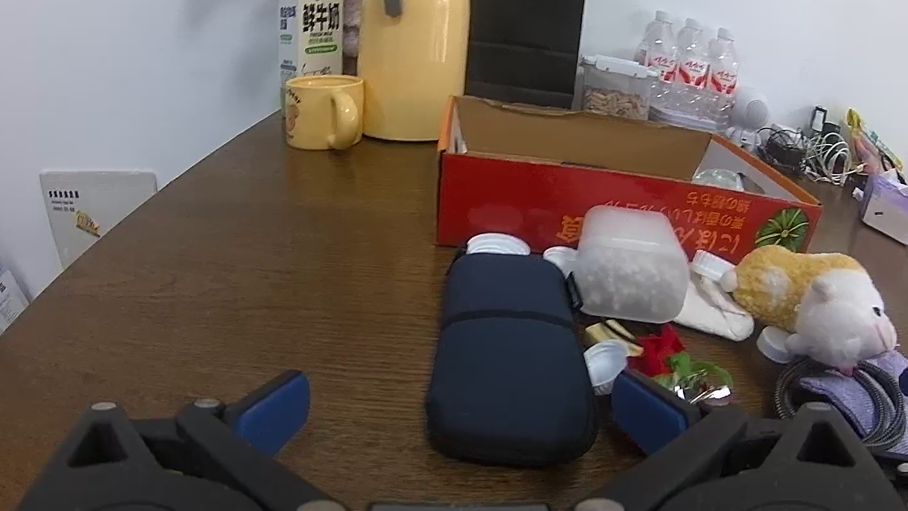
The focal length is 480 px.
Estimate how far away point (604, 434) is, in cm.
20.1
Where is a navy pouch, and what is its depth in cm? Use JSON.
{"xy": [509, 395], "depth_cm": 18.7}
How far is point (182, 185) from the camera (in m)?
0.414
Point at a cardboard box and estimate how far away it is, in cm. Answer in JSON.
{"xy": [523, 171], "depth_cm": 30.8}
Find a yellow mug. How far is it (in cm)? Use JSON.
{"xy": [322, 106], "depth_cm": 49.8}
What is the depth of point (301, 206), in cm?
38.9
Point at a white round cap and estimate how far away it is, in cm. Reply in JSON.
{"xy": [771, 341], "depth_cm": 25.0}
